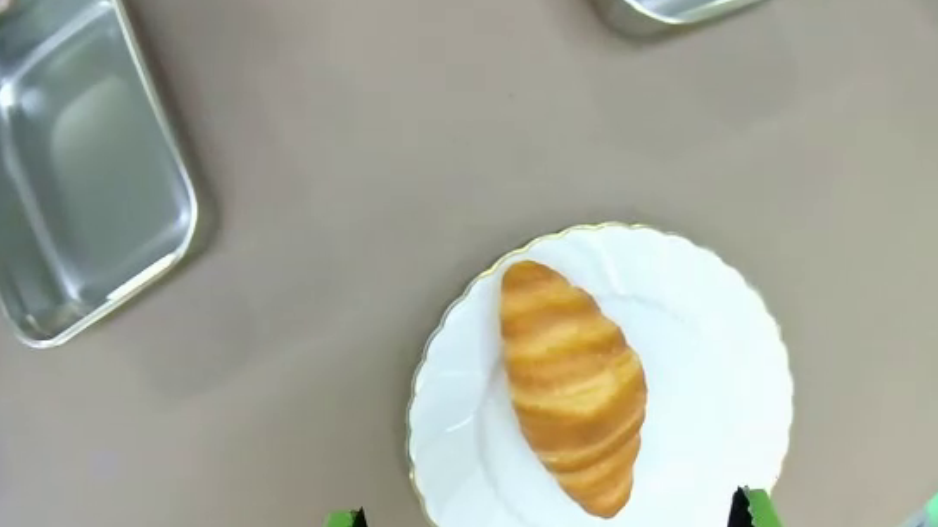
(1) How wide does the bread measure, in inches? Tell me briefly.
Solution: Maybe 2.6 in.
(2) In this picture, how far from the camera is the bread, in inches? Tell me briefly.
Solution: Depth: 11.6 in.
